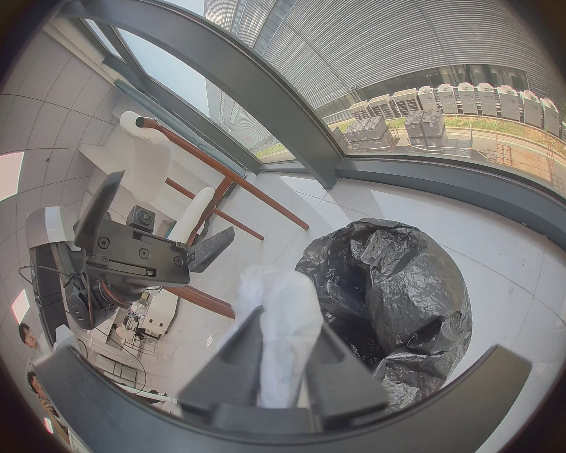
Work out how far the spot at pixel x=384, y=222 is from the camera's viewpoint. I need it in m. Return JSON. Answer: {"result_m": 0.18}
How far are the spot at pixel x=199, y=174 and the spot at pixel x=375, y=184 from each other? I need it in m. Return JSON. Answer: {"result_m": 2.79}
What's the distance to the spot at pixel x=269, y=83 from the camera position? I need it in m. Return JSON. Answer: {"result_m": 0.44}
